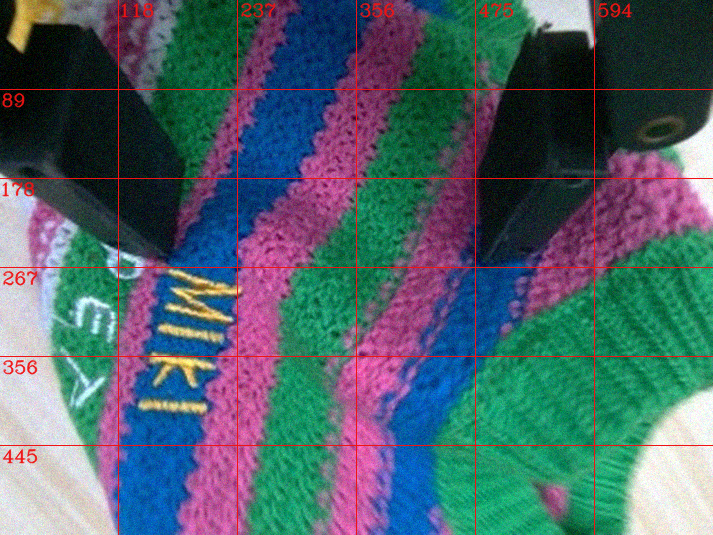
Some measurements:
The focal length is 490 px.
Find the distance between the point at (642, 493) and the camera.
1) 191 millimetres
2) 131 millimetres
2)
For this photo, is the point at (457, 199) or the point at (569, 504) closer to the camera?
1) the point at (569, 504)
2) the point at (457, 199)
2)
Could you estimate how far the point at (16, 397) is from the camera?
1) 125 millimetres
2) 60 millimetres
1)
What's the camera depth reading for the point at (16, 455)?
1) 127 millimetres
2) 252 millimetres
1)
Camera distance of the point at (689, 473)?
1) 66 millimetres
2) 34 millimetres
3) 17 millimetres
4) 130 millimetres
4)
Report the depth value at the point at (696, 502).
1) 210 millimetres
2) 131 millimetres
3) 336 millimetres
2)
